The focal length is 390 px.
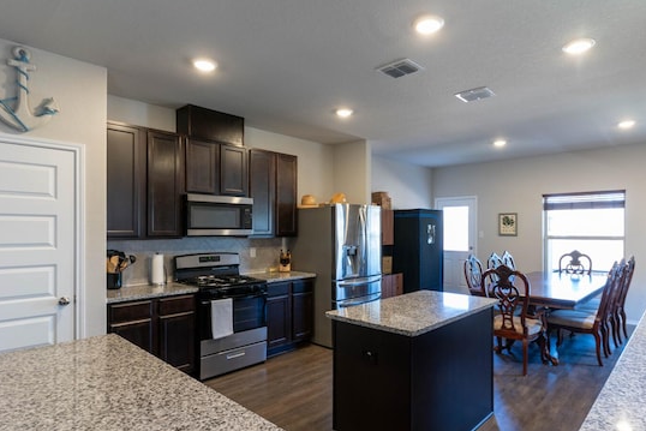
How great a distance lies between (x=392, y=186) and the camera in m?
6.79

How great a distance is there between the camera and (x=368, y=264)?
4767 millimetres

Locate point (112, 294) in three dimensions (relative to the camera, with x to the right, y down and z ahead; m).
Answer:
(-1.69, 0.64, 3.22)

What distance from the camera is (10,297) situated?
262 centimetres

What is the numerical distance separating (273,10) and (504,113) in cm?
283

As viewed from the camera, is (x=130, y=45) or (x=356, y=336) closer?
(x=356, y=336)

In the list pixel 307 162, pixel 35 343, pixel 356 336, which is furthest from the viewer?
pixel 307 162

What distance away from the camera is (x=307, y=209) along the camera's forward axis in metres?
4.74

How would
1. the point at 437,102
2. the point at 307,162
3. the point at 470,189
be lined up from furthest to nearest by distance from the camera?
the point at 470,189 → the point at 307,162 → the point at 437,102

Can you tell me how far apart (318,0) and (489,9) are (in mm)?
938

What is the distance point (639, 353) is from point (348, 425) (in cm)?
154

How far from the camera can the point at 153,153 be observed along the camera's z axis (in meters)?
3.58

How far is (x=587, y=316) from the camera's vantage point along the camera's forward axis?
403 cm

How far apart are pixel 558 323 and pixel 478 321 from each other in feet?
6.86

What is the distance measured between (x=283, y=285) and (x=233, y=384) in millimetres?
1194

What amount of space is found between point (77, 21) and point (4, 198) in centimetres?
122

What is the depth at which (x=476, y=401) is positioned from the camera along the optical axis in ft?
8.29

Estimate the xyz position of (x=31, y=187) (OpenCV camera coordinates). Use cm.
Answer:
(-193, -18, 271)

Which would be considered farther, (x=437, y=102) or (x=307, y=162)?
(x=307, y=162)

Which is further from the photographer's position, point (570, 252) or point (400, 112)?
point (570, 252)

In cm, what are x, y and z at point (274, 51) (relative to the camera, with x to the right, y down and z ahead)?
(-33, -113, 275)

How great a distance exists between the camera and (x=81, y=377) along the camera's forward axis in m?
1.31

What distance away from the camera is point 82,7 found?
2.28m
